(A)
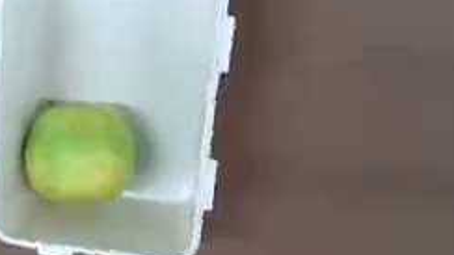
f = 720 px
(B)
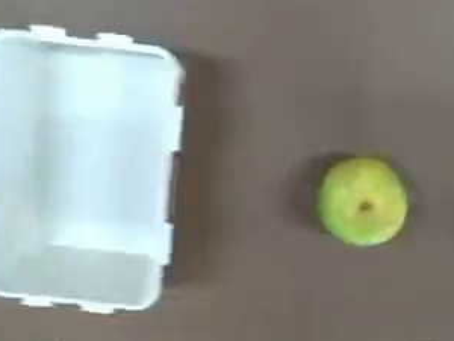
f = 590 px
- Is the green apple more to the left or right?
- Right.
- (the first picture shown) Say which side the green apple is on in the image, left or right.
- Left.
